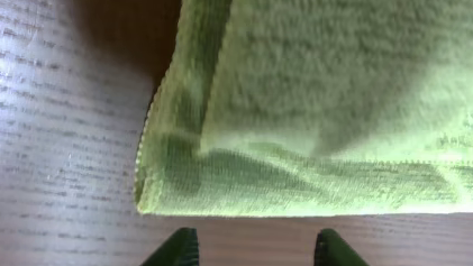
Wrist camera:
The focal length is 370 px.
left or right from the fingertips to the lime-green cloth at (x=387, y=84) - right
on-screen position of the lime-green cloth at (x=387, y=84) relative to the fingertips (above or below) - above
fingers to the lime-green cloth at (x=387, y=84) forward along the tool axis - 0.030 m
